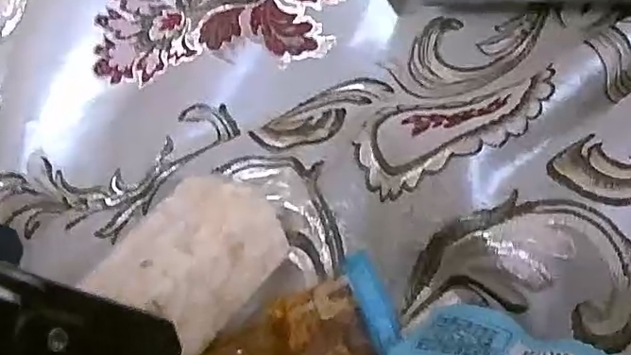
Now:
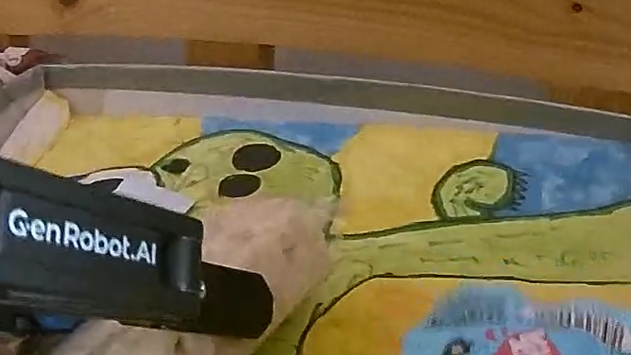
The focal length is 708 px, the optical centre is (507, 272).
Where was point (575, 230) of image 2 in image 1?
out of view
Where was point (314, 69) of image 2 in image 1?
out of view
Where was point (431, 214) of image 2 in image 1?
out of view
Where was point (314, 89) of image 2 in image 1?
out of view
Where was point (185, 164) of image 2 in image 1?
out of view
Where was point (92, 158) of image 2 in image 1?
out of view
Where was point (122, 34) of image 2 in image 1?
out of view
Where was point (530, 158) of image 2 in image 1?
out of view
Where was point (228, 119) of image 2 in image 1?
out of view
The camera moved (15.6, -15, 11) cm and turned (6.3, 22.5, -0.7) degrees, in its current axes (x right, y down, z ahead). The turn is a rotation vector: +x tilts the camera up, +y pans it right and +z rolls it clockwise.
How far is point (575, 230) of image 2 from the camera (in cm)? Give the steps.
Same point in image 1: out of view, so can't triangulate
Depth ≈ 29.9 cm
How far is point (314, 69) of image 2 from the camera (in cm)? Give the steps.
Same point in image 1: out of view, so can't triangulate
Depth ≈ 33.7 cm
